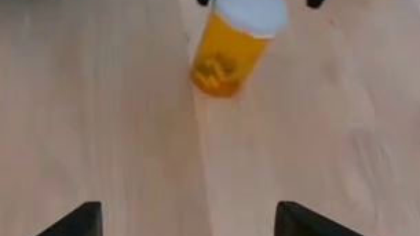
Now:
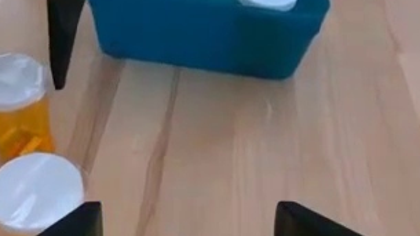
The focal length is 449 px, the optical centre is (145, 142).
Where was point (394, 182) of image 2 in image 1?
[149, 98]
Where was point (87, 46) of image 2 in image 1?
out of view
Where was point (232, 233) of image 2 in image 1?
out of view
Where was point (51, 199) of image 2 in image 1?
out of view
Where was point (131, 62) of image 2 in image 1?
out of view
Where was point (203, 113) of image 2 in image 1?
out of view
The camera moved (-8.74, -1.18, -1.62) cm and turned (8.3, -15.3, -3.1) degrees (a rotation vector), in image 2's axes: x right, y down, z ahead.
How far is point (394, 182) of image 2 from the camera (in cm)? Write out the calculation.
Same point in image 1: (149, 98)
Lens distortion: small
Corrected for the turn = (149, 98) rotated by (-8.3, 15.3, 3.1) degrees = (273, 167)
Disparity in x = 273 − 394 = -121 px
Pixels from centre = 273 − 145 = 128 px
Depth = (focal length × move right − pixels from centre × move ahead) ÷ disparity = (449 × (-8.74) − 128 × (-1.62)) ÷ (-121) = (-3924.26 − (-207.36)) ÷ (-121) = -3716.9 ÷ (-121) = 30.7 cm
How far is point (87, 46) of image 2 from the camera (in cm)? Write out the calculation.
Same point in image 1: out of view, so can't triangulate
Estimated depth ≈ 39.2 cm
